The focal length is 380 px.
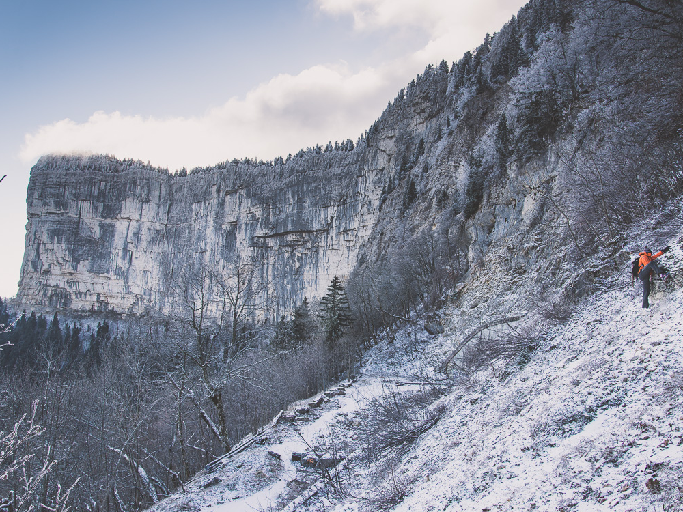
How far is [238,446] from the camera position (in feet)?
40.0

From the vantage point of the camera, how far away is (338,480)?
22.3 feet

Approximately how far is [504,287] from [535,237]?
275 cm

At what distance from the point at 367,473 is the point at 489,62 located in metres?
42.8

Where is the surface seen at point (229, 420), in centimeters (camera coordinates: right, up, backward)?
(-551, -810, -1916)

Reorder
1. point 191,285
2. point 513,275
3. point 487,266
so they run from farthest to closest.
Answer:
point 487,266, point 513,275, point 191,285

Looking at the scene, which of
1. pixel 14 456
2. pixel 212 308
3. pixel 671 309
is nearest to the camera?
pixel 671 309

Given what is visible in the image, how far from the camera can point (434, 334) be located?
23.8 meters

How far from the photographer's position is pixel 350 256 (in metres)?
69.0

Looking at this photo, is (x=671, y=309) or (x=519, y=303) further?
(x=519, y=303)

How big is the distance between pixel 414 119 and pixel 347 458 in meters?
60.1

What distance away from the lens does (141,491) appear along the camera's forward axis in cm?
1355

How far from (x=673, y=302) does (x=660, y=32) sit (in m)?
12.6

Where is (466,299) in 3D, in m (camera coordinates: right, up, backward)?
(7.21, -2.49, -21.81)

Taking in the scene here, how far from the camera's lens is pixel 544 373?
6.44 metres

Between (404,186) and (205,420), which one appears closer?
(205,420)

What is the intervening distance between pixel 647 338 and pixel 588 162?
11349mm

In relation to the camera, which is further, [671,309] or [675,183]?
[675,183]

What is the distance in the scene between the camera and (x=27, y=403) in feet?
53.2

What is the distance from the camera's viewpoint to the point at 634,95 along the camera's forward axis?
14.5 meters

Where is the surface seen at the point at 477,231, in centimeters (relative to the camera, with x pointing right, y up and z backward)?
(944, 169, -2639)

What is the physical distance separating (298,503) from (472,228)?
75.9 feet

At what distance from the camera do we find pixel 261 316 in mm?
76409
